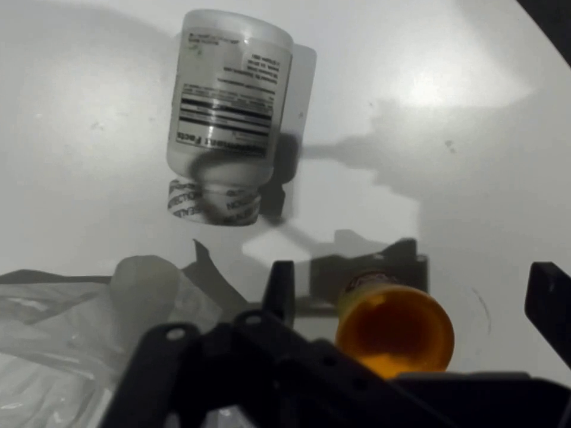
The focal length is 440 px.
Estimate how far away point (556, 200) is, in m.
0.24
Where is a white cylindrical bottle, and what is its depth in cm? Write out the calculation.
Location: (234, 58)
Edges: (172, 111), (279, 126)
Span in pixels = sqrt((279 - 172)^2 + (126 - 111)^2) = 108 px
True span: about 4.4 cm
Depth = focal length * true span / span in pixels = 440 * 4.4 / 108 = 17.9 cm
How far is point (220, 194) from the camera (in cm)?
18.6
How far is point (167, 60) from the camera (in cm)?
20.9
